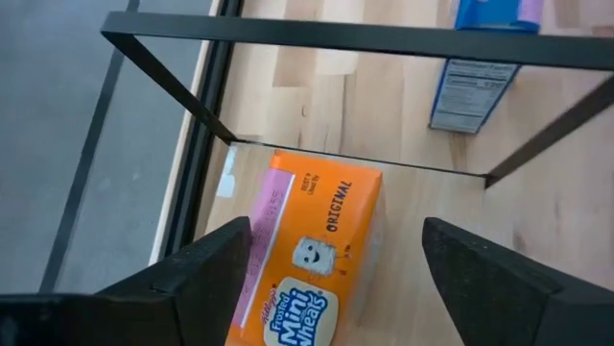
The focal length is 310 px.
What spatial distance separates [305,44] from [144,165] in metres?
1.411

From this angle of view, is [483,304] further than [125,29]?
No

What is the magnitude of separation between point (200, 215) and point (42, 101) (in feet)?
6.015

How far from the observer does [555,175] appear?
0.246 metres

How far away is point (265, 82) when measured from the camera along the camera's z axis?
0.324 m

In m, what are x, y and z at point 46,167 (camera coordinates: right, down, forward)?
(-1.232, -0.038, 1.439)

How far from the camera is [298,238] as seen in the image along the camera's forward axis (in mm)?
123

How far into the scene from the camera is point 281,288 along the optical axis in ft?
0.392

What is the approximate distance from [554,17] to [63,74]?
6.620 ft

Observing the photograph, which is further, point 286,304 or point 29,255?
point 29,255

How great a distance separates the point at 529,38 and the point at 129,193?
1474 millimetres

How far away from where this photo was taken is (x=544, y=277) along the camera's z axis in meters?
0.064

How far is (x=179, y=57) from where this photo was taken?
1.468m

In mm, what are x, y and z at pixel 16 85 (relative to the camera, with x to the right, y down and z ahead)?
(-1552, -481, 1632)

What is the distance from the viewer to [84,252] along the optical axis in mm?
1275

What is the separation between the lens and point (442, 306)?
0.651 feet

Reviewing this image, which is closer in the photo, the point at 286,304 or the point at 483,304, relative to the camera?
the point at 483,304
